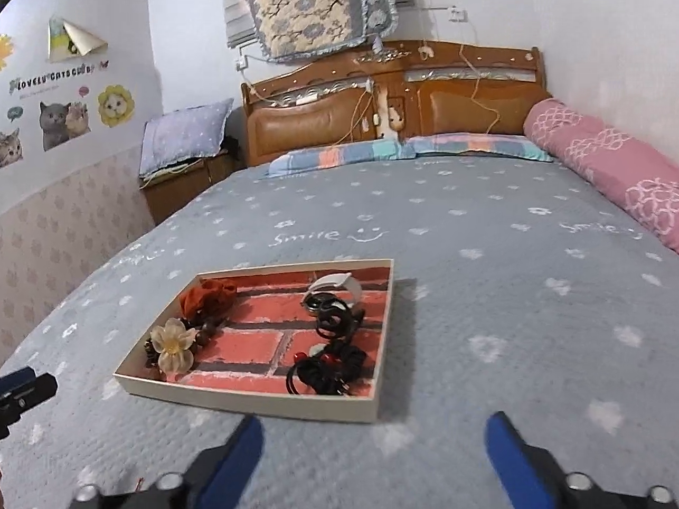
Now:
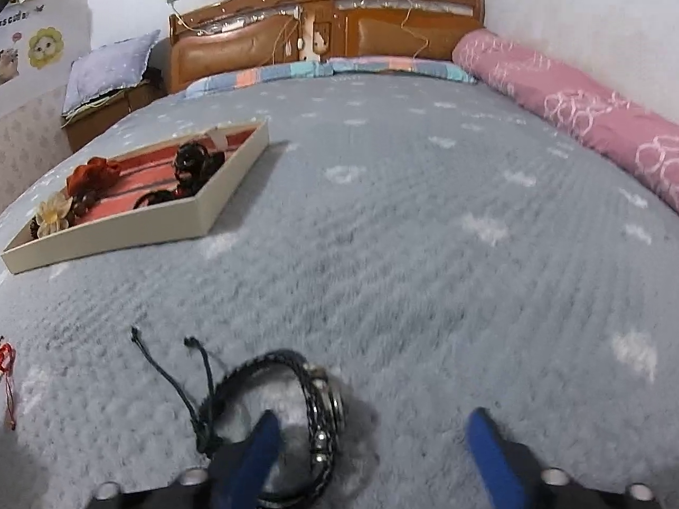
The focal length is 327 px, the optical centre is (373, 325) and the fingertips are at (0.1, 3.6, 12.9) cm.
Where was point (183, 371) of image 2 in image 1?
out of view
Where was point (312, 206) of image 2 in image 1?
[472, 400]
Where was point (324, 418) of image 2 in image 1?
out of view
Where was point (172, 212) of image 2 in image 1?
[345, 404]
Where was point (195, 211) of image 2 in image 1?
[368, 408]
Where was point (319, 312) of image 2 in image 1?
out of view
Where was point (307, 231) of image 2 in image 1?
[475, 436]
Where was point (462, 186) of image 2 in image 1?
[587, 362]
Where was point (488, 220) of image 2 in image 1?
[608, 405]
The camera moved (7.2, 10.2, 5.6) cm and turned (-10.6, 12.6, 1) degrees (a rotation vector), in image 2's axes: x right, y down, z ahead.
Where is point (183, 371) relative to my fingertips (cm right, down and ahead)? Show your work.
Match in image 1: out of view, so can't triangulate
Depth ≈ 14.2 cm
Right of the camera ≈ -9.5 cm
Down from the camera ≈ 2.3 cm
Offset = (right, down, depth) − fingertips = (-9.5, 2.3, 14.2) − (0.1, 3.6, 12.9) = (-9.6, -1.3, 1.3) cm
Is that point where the fingertips would close? no
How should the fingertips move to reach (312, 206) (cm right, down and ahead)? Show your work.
Match in image 1: (472, 400)
Lens distortion: too large to triangulate
Depth ≈ 24.3 cm
Right of the camera ≈ -4.8 cm
Down from the camera ≈ -9.4 cm
Offset = (right, down, depth) − fingertips = (-4.8, -9.4, 24.3) − (0.1, 3.6, 12.9) = (-4.9, -13.0, 11.4) cm
Is that point where the fingertips would close? no
